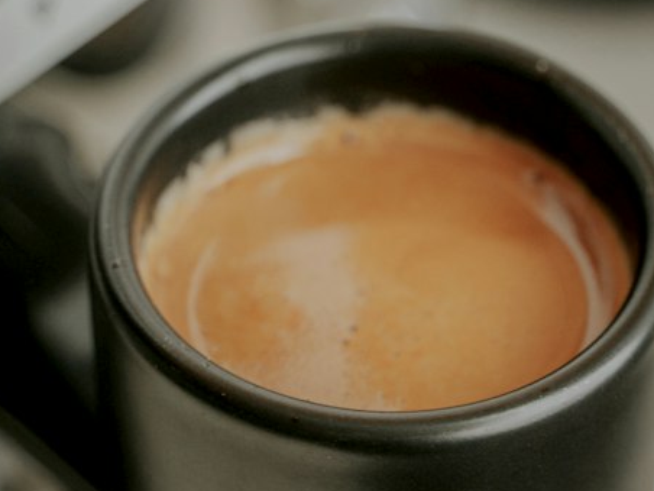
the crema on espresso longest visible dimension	60 millimeters.
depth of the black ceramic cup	424 millimeters.
